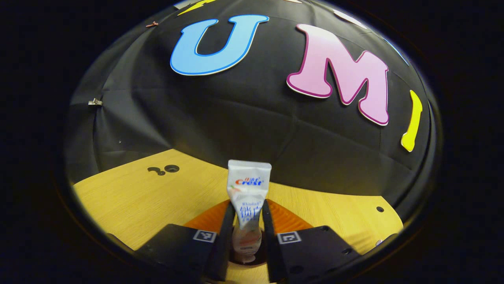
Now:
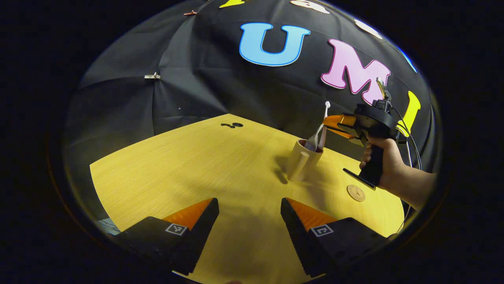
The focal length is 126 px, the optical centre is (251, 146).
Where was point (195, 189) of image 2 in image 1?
out of view
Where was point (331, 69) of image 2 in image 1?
[303, 65]
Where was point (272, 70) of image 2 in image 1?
[212, 84]
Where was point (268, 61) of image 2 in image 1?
[202, 68]
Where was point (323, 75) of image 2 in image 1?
[291, 77]
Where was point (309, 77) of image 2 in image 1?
[268, 84]
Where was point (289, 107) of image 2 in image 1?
[239, 139]
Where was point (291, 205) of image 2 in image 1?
on the gripper
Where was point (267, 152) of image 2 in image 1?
hidden
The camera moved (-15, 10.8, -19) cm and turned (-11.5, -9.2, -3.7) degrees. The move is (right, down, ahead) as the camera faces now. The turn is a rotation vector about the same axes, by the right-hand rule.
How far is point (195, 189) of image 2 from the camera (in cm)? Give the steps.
In image 1: out of view, so can't triangulate
Estimated depth ≈ 21.5 cm
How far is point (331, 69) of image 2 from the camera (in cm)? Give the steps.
In image 1: (303, 65)
Lens distortion: too large to triangulate
Estimated depth ≈ 34.8 cm
